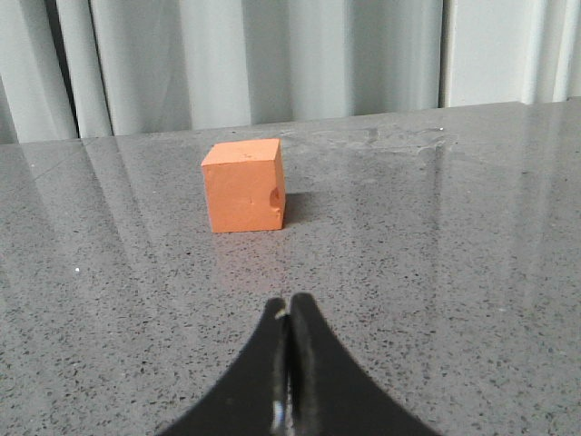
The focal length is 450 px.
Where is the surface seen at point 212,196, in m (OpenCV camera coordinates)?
(-0.061, -0.009, 0.364)

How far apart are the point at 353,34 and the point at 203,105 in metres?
0.26

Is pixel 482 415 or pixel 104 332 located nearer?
pixel 482 415

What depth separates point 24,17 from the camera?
2.134 ft

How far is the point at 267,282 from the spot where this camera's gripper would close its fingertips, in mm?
187

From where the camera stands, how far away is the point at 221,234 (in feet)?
1.23

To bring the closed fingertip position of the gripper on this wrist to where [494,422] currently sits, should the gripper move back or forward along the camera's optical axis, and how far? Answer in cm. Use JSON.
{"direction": "forward", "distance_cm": 7.3}

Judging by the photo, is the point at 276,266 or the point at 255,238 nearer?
the point at 276,266

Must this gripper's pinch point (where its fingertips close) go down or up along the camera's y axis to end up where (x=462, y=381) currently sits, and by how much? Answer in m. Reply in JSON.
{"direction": "down", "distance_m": 0.049}

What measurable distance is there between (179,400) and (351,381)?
0.17m

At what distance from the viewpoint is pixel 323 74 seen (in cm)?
69.7

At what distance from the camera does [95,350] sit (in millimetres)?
254

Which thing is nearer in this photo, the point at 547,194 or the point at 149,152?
the point at 547,194

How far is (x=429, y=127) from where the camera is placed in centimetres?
61.6

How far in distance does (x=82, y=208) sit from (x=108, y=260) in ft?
0.44

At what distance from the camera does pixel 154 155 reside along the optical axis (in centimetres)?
60.8

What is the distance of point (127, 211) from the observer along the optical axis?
0.44m

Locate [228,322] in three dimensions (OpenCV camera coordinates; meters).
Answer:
(-0.035, 0.068, 0.266)

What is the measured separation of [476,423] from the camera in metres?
0.19

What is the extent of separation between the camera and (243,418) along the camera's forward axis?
0.210ft

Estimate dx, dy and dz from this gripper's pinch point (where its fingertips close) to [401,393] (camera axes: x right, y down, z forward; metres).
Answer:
(0.049, 0.054, 0.091)

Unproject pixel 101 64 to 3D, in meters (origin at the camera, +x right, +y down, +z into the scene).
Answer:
(-0.288, -0.220, 0.697)

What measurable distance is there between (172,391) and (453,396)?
0.13 m

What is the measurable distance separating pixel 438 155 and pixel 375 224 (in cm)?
18.8

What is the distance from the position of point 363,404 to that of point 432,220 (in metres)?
0.32

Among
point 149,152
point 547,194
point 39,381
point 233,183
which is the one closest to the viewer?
point 39,381

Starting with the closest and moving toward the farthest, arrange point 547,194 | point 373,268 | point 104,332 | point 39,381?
1. point 39,381
2. point 104,332
3. point 373,268
4. point 547,194
